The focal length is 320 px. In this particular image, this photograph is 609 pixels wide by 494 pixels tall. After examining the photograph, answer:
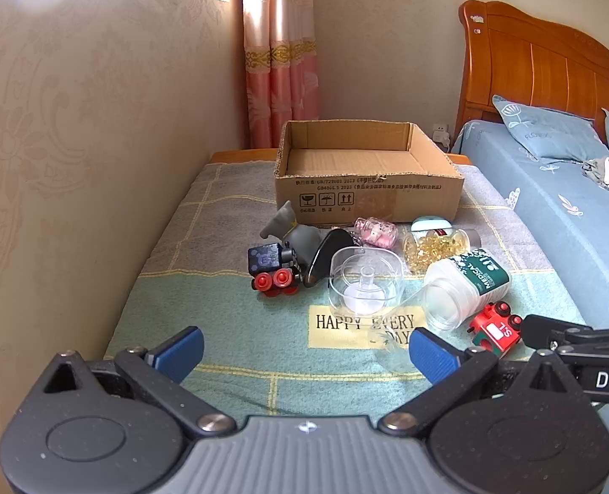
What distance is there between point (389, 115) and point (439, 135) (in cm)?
29.2

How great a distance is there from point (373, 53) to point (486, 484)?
1601 millimetres

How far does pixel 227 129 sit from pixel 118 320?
1.926ft

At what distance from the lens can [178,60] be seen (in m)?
0.45

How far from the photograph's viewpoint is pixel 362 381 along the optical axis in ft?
0.84

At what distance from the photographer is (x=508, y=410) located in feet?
0.17

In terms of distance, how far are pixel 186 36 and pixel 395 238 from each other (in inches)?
19.88

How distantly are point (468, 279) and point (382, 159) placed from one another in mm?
348

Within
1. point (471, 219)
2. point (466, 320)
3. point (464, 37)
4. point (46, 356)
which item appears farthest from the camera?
point (464, 37)

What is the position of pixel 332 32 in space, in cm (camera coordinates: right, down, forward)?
(12.8, -100.8, 122.6)

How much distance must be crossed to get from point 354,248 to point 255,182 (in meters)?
0.25

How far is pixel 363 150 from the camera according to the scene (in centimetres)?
60.4

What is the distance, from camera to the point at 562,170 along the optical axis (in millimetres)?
873

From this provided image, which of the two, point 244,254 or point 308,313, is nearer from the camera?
point 308,313

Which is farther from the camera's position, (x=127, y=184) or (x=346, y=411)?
(x=127, y=184)

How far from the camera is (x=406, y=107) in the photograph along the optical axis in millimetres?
1437

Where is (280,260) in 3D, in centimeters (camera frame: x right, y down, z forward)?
(-2.5, 1.4, 32.8)

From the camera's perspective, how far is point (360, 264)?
37.2 cm

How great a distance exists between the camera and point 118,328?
0.30 m

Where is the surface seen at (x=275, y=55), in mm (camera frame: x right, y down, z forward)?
(-78, -518, 736)

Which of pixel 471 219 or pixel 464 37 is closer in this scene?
pixel 471 219

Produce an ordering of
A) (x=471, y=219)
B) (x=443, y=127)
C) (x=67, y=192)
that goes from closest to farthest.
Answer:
(x=67, y=192)
(x=471, y=219)
(x=443, y=127)

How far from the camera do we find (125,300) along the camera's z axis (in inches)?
13.53
